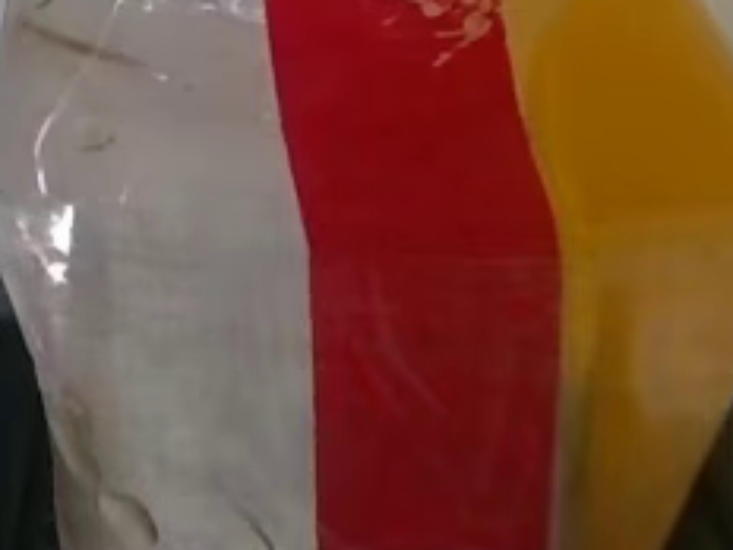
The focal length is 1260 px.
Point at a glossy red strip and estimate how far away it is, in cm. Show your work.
Location: (421, 191)
Endpoints: (318, 436), (555, 426)
Span in pixels = sqrt((555 - 318)^2 + (436 - 426)^2) = 237 px
Physical span: about 1.2 cm
Distance = focal length * physical span / span in pixels = 1260 * 1.2 / 237 = 6.4 cm
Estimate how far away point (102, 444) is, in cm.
6.9
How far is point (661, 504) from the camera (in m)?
0.067
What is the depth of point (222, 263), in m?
0.063
